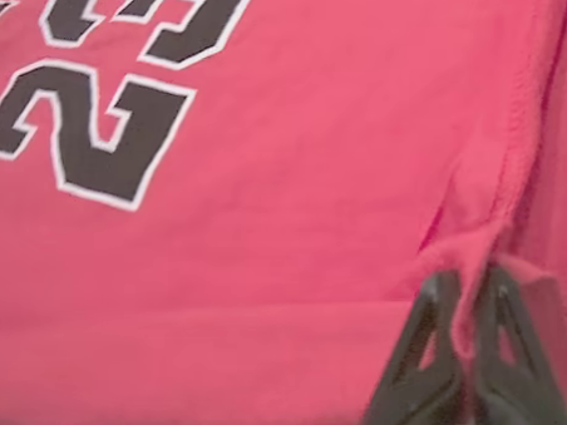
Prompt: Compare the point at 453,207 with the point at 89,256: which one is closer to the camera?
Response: point at 453,207

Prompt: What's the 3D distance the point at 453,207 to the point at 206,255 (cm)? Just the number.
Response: 7.3

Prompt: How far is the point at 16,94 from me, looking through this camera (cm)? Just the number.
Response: 24.7

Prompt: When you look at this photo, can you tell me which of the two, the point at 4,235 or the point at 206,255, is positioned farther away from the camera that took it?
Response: point at 4,235

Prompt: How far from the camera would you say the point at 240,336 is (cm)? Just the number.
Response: 16.4

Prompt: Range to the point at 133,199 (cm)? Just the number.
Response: 20.4

